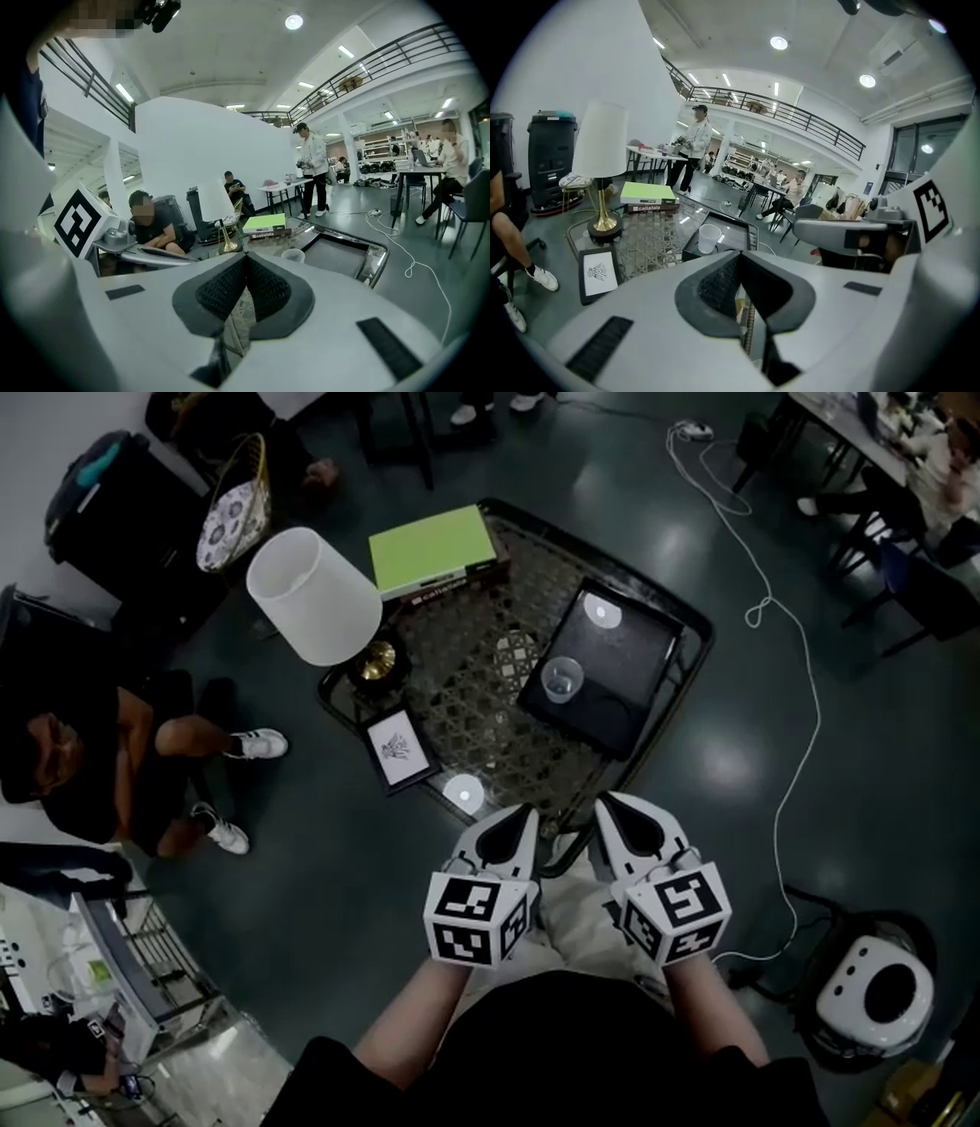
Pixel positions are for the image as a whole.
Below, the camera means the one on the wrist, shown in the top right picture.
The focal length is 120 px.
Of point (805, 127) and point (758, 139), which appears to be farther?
point (758, 139)

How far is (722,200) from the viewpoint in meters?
2.584

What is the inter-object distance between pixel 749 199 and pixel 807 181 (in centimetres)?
444.7

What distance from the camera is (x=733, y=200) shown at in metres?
2.828

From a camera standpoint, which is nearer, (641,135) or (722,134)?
(641,135)

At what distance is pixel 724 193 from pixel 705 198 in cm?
80.2

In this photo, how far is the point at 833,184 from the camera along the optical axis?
4.516 m

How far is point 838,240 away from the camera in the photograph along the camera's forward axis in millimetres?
89

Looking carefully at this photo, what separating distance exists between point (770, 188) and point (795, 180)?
0.753m

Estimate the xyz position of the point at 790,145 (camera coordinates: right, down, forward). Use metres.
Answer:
(2.133, -1.981, 4.143)

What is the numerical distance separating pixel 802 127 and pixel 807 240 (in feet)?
15.482

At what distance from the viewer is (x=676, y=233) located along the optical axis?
1.365ft

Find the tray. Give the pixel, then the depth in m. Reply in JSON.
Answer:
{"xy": [737, 230], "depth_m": 0.557}

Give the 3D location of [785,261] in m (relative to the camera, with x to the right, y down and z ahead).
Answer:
(0.037, 0.050, 0.078)

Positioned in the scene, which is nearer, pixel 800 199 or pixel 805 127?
pixel 800 199

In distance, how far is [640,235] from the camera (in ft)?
1.071

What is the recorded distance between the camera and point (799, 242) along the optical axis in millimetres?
1946

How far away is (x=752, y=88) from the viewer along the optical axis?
3.632 meters
